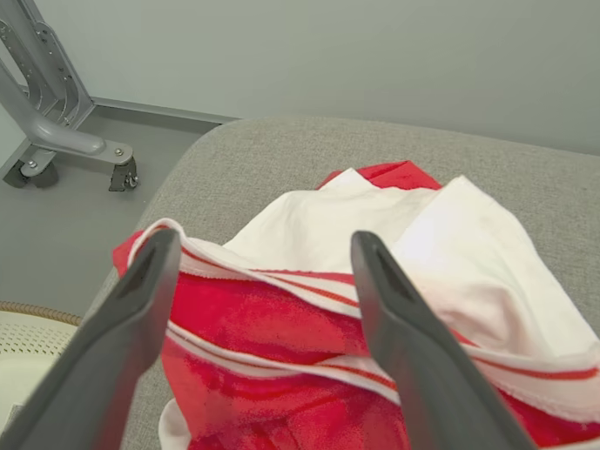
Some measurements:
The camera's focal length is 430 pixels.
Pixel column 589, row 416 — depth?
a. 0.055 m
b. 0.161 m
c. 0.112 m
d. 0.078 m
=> c
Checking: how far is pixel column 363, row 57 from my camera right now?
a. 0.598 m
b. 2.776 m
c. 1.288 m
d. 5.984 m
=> a
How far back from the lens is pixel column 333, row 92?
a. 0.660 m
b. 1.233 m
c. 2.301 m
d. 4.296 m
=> a
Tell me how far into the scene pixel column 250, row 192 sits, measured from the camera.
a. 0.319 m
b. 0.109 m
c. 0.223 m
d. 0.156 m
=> a
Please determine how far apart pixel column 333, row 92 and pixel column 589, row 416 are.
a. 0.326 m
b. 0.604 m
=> b
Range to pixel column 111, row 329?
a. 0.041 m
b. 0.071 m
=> b
